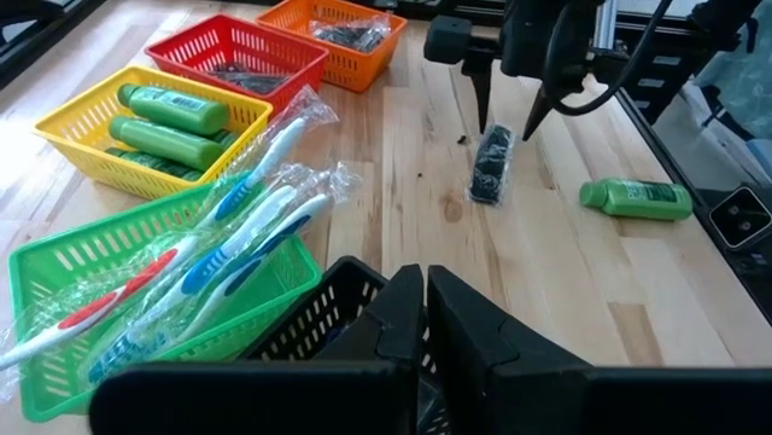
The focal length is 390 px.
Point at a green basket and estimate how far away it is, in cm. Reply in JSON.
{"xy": [87, 251], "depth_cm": 26.9}
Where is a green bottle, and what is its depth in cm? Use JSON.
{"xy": [629, 198], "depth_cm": 37.1}
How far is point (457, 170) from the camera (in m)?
0.408
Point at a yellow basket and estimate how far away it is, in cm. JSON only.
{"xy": [74, 127], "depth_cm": 33.2}
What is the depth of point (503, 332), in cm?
6.7
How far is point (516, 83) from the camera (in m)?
0.539
